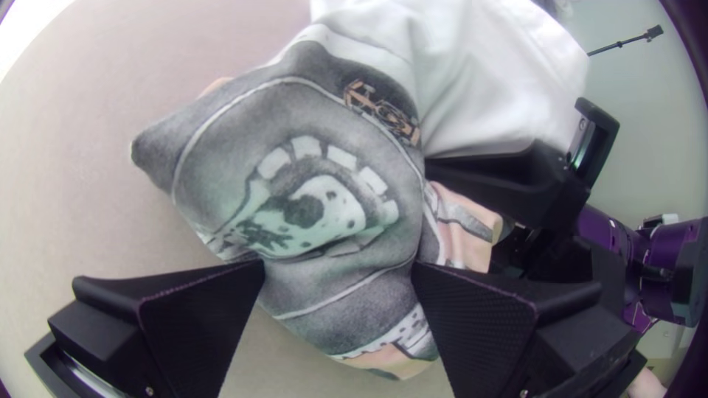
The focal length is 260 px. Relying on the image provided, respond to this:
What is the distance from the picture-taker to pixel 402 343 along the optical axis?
0.10 metres

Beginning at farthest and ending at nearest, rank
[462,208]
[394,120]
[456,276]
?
[462,208] → [394,120] → [456,276]

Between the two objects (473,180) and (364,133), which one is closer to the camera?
(364,133)

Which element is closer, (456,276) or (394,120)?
(456,276)

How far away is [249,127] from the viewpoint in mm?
76

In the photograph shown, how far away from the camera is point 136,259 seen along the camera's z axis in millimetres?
86

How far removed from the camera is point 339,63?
8.9 centimetres

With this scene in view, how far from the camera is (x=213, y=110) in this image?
74 mm

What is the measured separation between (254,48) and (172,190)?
8.6 cm

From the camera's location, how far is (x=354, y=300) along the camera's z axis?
9.2cm

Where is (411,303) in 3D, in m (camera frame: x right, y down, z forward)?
(0.032, 0.042, 0.098)

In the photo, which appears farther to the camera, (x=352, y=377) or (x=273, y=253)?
(x=352, y=377)

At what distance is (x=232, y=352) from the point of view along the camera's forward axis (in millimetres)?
76

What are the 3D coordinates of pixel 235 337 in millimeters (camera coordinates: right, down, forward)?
(-37, 49, 78)

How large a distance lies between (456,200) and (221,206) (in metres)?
0.11

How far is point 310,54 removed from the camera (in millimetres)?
83

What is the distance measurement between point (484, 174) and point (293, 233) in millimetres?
106

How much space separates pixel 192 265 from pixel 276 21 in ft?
0.45

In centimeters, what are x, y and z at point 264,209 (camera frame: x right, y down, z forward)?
(-2.4, 0.2, 8.2)

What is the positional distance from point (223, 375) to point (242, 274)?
0.128ft

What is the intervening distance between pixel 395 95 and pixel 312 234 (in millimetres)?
64

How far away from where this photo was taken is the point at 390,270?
0.318 feet

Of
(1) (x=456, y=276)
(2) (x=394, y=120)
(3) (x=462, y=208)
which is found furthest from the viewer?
(3) (x=462, y=208)
